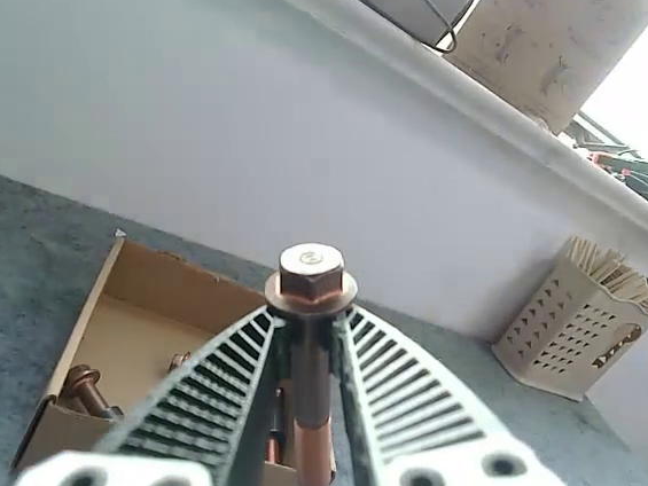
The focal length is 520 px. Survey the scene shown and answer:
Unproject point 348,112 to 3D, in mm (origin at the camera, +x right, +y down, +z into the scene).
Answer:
(22, -120, 473)

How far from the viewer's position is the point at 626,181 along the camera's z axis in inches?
21.70

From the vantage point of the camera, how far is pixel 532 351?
604 mm

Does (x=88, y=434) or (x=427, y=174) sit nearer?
(x=88, y=434)

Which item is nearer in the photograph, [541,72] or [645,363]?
[541,72]

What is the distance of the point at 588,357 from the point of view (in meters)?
0.604

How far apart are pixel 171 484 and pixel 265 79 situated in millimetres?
406

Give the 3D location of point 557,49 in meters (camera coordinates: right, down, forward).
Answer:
(0.220, -0.182, 0.484)

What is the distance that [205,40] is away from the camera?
413 mm

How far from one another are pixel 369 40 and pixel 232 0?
0.113 metres

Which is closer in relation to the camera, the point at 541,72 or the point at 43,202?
the point at 43,202

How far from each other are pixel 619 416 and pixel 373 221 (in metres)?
0.507

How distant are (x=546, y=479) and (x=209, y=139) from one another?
426 millimetres

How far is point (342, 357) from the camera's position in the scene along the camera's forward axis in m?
0.108

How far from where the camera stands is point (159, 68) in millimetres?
416

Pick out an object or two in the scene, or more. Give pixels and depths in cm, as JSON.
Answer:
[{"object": "box", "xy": [135, 336], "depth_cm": 36.1}, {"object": "copper bolt", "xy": [309, 347], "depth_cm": 12.4}, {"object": "perforated holder", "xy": [576, 328], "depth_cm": 57.1}]

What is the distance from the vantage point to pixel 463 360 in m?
0.606

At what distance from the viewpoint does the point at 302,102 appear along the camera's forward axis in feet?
1.503
